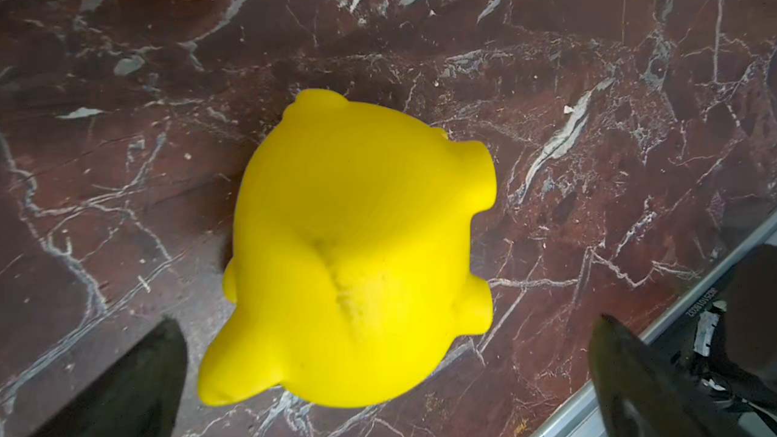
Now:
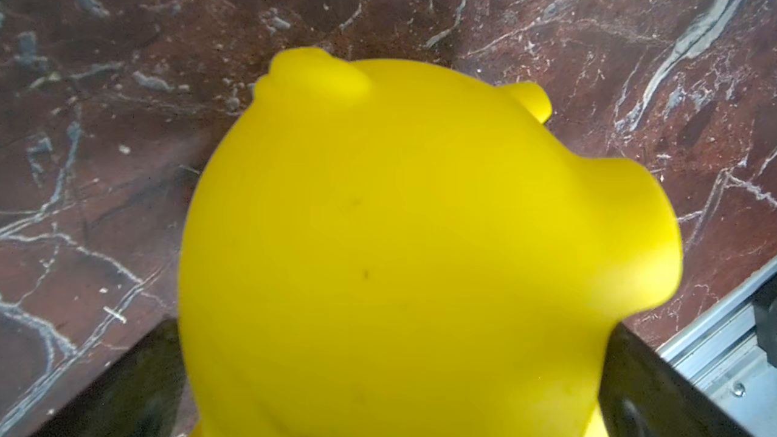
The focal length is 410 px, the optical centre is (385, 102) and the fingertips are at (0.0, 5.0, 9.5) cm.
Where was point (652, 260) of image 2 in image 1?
[487, 193]
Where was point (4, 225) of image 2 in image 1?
[95, 195]
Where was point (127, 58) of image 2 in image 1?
[206, 98]
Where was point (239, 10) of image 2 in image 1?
[277, 80]
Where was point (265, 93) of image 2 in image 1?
[294, 109]
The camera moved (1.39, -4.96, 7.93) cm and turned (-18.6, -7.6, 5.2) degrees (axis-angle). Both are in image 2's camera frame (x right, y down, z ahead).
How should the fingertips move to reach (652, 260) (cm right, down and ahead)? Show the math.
Same point in image 1: (487, 193)
Lens distortion: small
With the camera's turn undone = (487, 193) rotated by (18.6, 7.6, -5.2) degrees = (547, 47)
Disparity in y = 47 - 260 = -213 px
Pixels from centre = 47 - 102 = -55 px
Depth = (focal length * move down - pixels from centre * move ahead) / disparity = (410 * (-4.96) - (-55) * 7.93) / (-213) = (-2033.6 - (-436.15)) / (-213) = -1597.45 / (-213) = 7.5 cm
Right of the camera ~ 4.9 cm
Down from the camera ~ 2.7 cm
Offset = (right, down, depth) - fingertips = (4.9, 2.7, 7.5) - (0.0, 5.0, 9.5) = (4.9, -2.3, -2.0) cm
Is that point where the fingertips would close? no
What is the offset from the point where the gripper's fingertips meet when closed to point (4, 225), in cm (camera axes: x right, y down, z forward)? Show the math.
Same point in image 1: (95, 195)
Lens distortion: small
With the camera's turn undone = (95, 195) rotated by (18.6, 7.6, -5.2) degrees = (179, 79)
Disparity in x = 179 - 4 = 175 px
Pixels from centre = 179 - 385 = -206 px
Depth = (focal length * move right - pixels from centre * move ahead) / disparity = (410 * 1.39 - (-206) * 7.93) / 175 = (569.9 - (-1633.58)) / 175 = 2203.48 / 175 = 12.6 cm
Right of the camera ~ -11.8 cm
Down from the camera ~ 3.5 cm
Offset = (right, down, depth) - fingertips = (-11.8, 3.5, 12.6) - (0.0, 5.0, 9.5) = (-11.8, -1.5, 3.1) cm
Is that point where the fingertips would close? no
